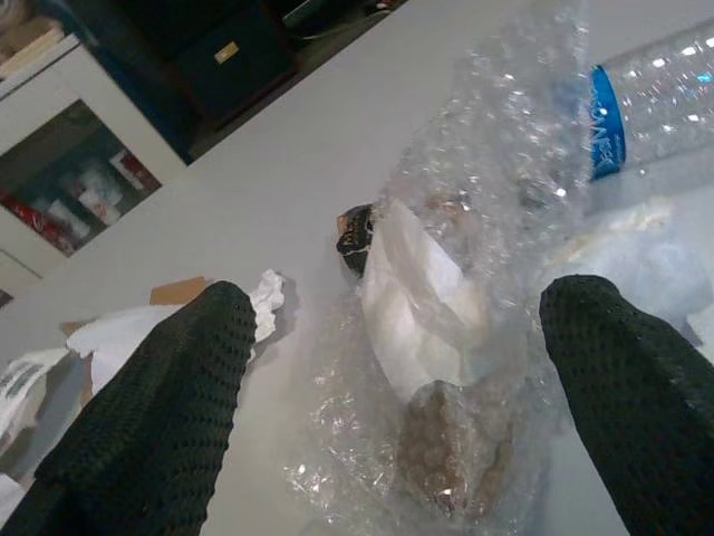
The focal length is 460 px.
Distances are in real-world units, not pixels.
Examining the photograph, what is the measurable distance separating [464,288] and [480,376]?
2.7cm

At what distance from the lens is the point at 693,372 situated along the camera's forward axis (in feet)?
0.208

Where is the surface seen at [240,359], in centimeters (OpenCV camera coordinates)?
(-2.4, 1.8, 9.1)

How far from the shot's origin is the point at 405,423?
0.482 ft

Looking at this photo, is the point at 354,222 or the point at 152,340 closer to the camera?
the point at 152,340

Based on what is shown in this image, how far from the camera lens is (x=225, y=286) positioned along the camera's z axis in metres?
0.098

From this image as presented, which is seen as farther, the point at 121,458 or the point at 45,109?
the point at 45,109

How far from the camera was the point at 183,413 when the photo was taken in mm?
67

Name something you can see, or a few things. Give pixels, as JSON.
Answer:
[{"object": "crumpled clear bubble-wrap bag", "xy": [481, 290]}]

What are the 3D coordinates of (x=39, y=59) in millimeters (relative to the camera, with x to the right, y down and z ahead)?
(-595, -384, 837)

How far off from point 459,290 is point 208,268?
294mm

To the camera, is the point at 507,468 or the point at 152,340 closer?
the point at 152,340

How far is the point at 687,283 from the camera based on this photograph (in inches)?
7.02

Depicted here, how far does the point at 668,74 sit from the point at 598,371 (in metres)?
0.188

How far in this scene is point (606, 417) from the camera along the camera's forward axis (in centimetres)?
7.5

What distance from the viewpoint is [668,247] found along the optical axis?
19.1 centimetres

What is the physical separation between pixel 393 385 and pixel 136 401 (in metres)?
0.099

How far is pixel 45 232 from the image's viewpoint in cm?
89.6
